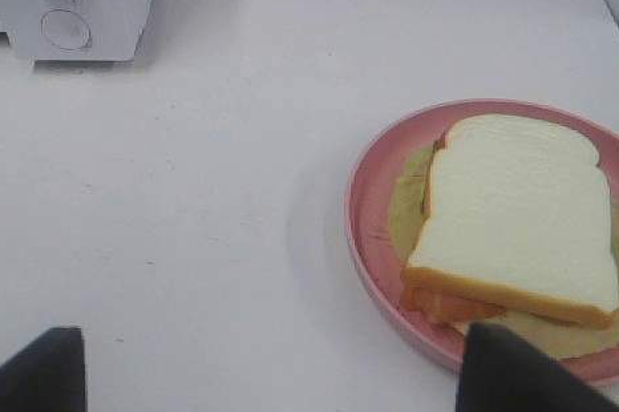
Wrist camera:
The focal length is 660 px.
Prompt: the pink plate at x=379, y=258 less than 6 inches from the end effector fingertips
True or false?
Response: false

